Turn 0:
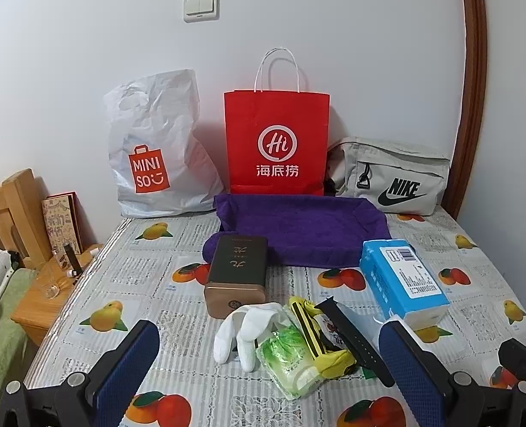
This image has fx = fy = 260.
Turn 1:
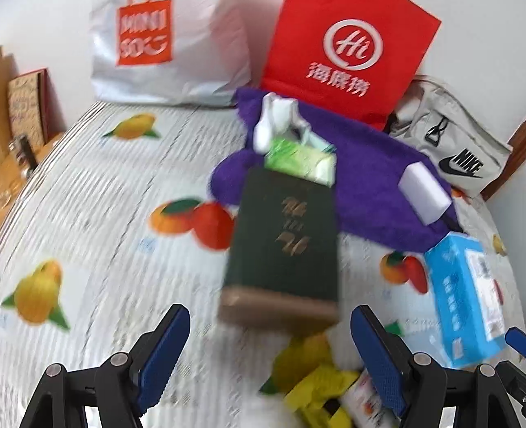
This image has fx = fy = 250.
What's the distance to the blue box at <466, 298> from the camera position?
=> about 19.5 centimeters
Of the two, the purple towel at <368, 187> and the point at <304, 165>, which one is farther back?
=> the purple towel at <368, 187>
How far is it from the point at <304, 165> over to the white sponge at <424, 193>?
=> about 18.6 centimeters
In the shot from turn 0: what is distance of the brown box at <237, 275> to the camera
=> about 34.0 centimeters
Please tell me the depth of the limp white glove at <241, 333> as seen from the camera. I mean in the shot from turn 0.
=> about 28.6 centimeters
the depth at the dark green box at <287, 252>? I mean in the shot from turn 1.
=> about 16.3 centimeters
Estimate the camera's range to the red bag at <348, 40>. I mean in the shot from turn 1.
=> about 28.8 centimeters
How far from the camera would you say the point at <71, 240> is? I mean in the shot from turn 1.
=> about 18.7 centimeters
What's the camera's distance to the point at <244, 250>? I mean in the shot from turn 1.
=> about 15.8 centimeters
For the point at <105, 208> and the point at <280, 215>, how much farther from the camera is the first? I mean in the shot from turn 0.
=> about 17.1 centimeters
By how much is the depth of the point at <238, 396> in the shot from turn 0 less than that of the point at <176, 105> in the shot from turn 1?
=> 10.1 centimeters
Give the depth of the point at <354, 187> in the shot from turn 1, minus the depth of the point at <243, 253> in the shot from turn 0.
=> -6.3 centimeters
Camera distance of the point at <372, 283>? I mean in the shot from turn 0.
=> about 38.8 centimeters
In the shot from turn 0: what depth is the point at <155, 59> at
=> about 57.4 centimeters
